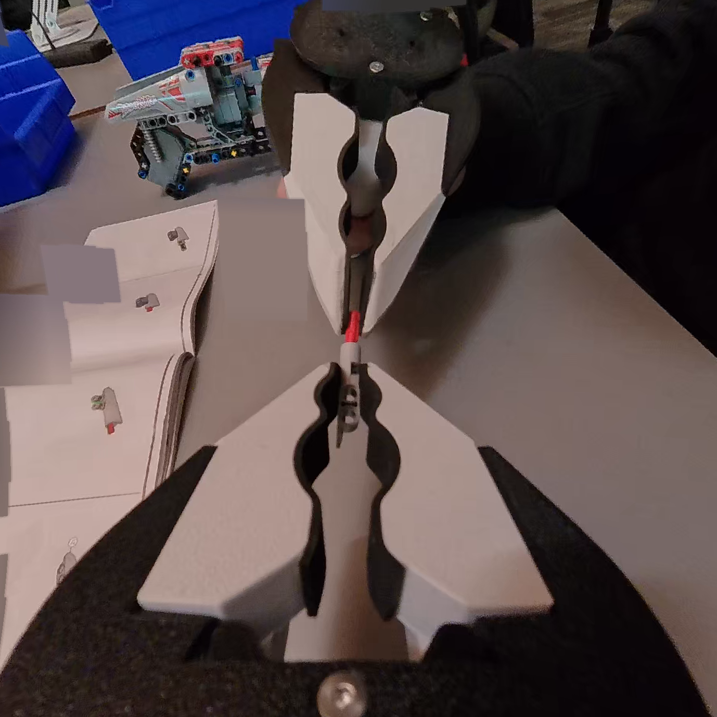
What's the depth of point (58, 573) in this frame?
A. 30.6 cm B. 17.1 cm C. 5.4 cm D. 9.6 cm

B.

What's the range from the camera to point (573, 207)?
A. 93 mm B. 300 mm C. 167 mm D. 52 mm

B.

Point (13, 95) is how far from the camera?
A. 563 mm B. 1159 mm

A.

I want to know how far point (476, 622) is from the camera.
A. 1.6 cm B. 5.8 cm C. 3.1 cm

B.

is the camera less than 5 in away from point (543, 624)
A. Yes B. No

A.

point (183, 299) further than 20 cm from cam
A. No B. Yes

B.

